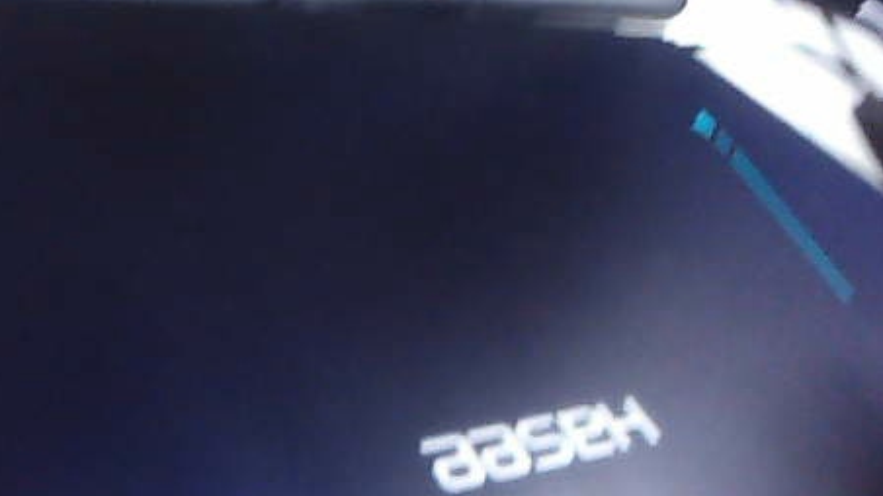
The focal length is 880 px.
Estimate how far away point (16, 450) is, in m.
0.18
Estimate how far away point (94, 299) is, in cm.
20.3
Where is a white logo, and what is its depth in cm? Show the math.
Pixel: (475, 457)
Edge pixels: (534, 414), (546, 471)
Size in pixels = sqrt((546 - 534)**2 + (471 - 414)**2) = 58 px
True size ~ 1.4 cm
Depth = focal length * true size / size in pixels = 880 * 1.4 / 58 = 21.2 cm
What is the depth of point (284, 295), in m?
0.23
